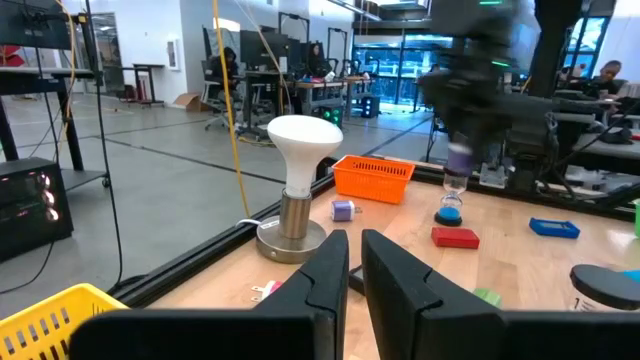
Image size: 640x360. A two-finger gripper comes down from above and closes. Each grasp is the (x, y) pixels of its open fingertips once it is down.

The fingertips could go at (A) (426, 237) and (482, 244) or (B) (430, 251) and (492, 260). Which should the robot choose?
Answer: A

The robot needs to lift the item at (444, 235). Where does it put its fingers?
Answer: [[426, 237], [481, 243]]

